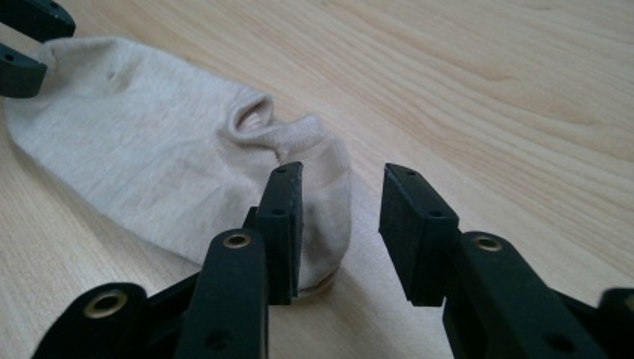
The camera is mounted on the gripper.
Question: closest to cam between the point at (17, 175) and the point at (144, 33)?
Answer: The point at (17, 175), it seems.

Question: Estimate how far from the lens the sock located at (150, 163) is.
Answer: The sock located at (150, 163) sits about 130 millimetres away.

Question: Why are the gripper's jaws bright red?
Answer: They aren't red; they're black.

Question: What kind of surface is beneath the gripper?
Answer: A light wood-grain surface.

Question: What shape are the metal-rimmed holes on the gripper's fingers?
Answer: The metal-rimmed holes are round.

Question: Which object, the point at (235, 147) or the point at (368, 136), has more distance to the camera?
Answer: The point at (368, 136) is farther.

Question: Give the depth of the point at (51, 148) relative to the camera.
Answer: Approximately 141 millimetres.

